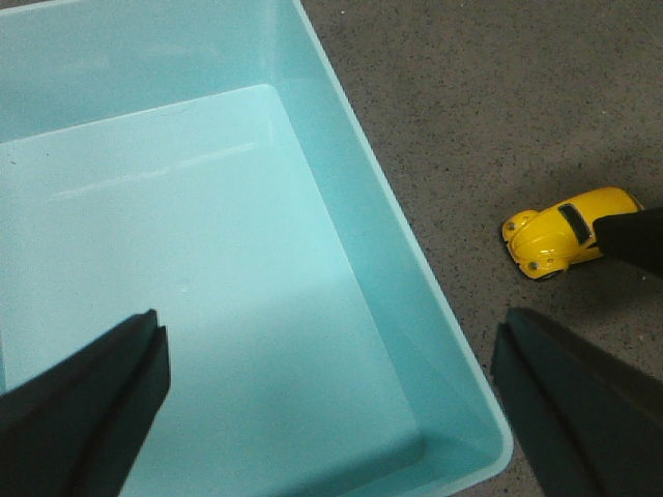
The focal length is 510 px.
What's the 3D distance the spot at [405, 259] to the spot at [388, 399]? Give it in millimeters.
103 mm
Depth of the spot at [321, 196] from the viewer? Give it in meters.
0.370 m
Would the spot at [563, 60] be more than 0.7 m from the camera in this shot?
Nope
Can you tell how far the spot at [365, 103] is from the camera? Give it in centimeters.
41.6 cm
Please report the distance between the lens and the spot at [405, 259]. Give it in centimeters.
25.4 cm
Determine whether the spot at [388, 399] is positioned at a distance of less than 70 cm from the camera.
Yep
